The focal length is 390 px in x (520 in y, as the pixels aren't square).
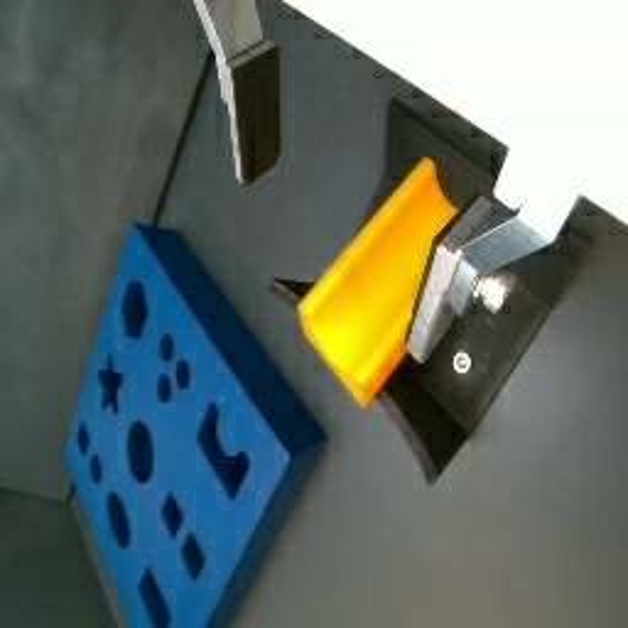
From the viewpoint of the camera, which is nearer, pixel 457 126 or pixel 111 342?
pixel 457 126

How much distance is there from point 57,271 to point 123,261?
107mm

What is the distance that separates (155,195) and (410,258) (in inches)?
11.37

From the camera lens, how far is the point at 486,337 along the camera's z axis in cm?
22.3

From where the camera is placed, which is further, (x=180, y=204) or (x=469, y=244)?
(x=180, y=204)

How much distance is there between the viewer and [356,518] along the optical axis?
279 mm

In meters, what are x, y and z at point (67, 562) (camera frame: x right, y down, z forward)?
(-0.299, 0.231, 0.475)

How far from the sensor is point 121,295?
0.362 metres

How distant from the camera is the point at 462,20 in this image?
6.8 centimetres

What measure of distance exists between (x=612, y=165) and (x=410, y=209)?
157 mm

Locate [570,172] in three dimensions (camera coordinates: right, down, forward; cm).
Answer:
(4.6, -1.9, 6.6)

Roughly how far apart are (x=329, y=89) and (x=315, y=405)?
182 mm

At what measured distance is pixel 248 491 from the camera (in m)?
0.271

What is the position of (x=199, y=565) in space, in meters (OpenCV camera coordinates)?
(-0.089, 0.155, 0.317)

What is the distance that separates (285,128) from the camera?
316mm

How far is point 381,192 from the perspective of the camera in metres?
0.261

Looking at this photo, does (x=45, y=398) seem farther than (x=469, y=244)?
Yes

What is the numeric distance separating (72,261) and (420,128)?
0.370m

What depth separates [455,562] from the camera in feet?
0.787

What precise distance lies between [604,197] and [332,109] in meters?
0.251

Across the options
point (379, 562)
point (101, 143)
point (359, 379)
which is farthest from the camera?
point (101, 143)

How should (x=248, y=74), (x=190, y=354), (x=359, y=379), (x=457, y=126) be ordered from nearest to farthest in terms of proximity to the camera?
(x=248, y=74) < (x=359, y=379) < (x=457, y=126) < (x=190, y=354)

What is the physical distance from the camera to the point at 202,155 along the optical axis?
371 millimetres
